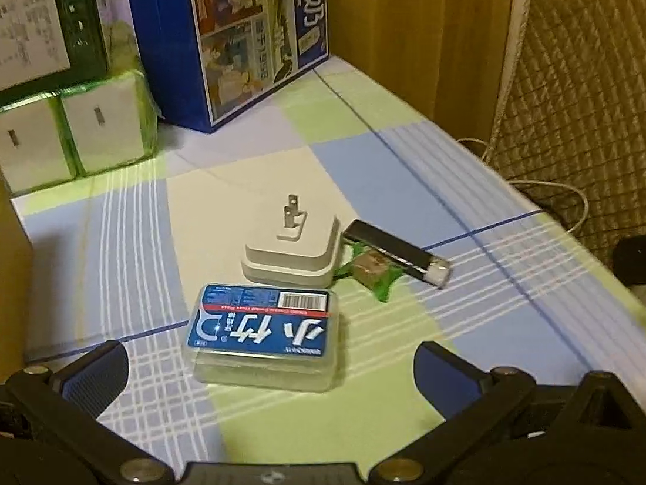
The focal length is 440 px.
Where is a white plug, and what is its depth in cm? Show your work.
Position in the image: (295, 250)
Opposite edges: (250, 232), (339, 251)
Size in the image = √((339 − 250)² + (251 − 232)²) = 91 px
True size ≈ 6.1 cm
Depth = focal length × true size / size in the image = 440 × 6.1 / 91 = 29.5 cm
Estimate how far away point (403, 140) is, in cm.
43.7
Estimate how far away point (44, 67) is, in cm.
34.5
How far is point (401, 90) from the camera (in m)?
0.779
